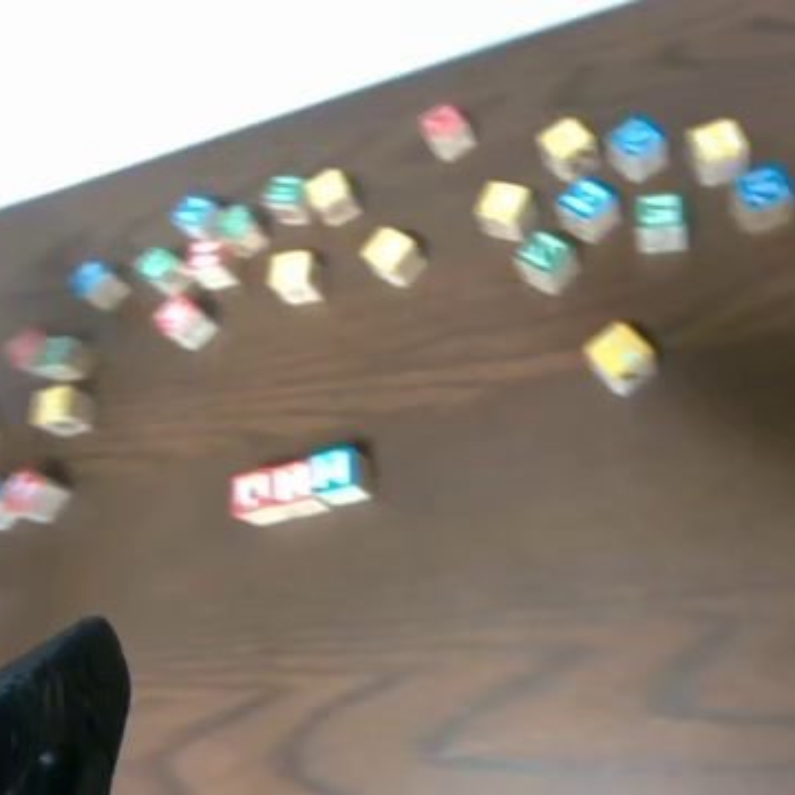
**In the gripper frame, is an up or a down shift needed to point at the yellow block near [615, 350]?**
It's down in the gripper's frame.

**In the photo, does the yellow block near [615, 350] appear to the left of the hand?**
no

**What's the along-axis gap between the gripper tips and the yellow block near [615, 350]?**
Around 14.4 in forward.

